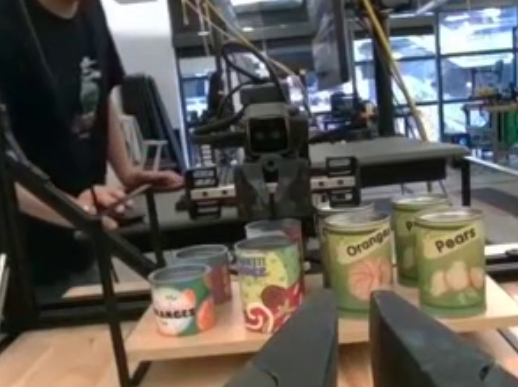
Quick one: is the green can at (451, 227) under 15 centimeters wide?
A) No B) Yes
B
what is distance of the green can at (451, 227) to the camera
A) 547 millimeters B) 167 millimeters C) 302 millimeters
A
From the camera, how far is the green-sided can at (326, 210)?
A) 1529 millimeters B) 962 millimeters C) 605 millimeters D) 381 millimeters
C
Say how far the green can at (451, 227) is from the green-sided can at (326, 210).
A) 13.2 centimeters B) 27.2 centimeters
A
